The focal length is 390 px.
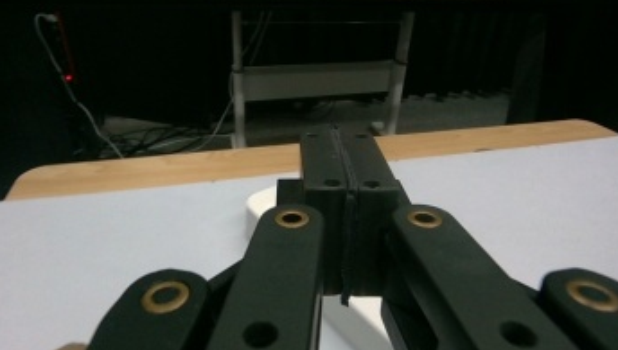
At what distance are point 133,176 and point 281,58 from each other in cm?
184.1

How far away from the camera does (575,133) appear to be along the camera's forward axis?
580 millimetres

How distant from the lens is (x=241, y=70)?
163.8 cm

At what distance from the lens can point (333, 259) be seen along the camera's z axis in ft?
0.286

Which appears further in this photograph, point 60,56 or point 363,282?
point 60,56

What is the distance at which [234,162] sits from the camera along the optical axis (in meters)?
0.457

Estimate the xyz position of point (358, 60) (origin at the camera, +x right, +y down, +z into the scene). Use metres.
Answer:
(0.287, -0.670, 2.281)

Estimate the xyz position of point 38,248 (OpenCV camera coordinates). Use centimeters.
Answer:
(-20.8, 5.7, 29.6)

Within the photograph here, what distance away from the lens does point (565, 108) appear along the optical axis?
1336mm

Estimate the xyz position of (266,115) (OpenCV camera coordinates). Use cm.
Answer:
(-24.6, -34.4, 227.0)

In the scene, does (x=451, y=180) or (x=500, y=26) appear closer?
(x=451, y=180)

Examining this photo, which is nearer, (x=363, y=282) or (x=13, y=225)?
(x=363, y=282)

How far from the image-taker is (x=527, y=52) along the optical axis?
1574mm

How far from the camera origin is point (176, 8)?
0.975 m

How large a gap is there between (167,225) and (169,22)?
174.0 cm

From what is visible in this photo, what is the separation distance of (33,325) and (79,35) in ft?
6.325

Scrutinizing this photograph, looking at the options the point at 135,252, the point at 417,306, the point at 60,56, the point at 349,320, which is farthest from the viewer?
the point at 60,56

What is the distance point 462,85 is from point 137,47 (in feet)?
6.716

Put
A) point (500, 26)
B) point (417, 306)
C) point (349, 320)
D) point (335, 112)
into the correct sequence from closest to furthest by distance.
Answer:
point (417, 306)
point (349, 320)
point (335, 112)
point (500, 26)

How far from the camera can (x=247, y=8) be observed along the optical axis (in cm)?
102.7

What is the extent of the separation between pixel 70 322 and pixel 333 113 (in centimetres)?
215.9

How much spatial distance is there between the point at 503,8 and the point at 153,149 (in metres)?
1.572

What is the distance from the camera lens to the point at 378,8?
114.5cm
